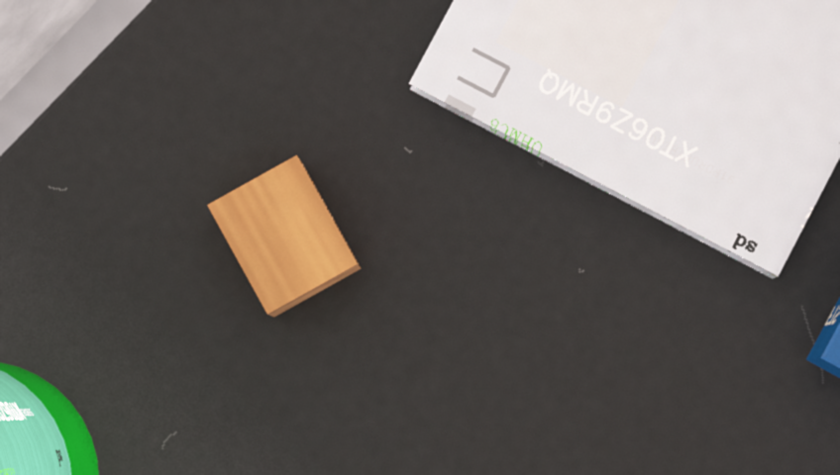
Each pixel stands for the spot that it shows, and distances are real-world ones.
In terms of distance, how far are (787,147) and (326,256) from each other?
14.6 centimetres

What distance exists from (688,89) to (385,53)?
0.315 feet

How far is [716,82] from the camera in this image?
57.2cm

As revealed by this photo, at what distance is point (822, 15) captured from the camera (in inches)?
22.57

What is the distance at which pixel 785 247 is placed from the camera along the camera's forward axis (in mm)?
567

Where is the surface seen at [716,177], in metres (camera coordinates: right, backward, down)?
(0.091, -0.570, -0.018)

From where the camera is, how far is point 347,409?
1.896 ft

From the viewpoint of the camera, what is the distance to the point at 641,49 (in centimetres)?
57.4

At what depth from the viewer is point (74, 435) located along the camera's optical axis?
1.827 feet

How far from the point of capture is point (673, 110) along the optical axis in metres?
0.572

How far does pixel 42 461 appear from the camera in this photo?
505 millimetres

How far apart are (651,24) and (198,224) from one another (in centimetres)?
15.5

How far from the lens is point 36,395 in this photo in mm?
543

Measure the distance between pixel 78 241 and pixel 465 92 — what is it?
0.428 ft

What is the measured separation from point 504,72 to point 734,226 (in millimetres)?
85

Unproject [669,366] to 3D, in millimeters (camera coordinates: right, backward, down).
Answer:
(77, -576, 40)

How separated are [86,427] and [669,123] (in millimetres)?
204

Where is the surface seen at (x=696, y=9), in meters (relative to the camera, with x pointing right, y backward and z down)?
(0.086, -0.574, -0.071)
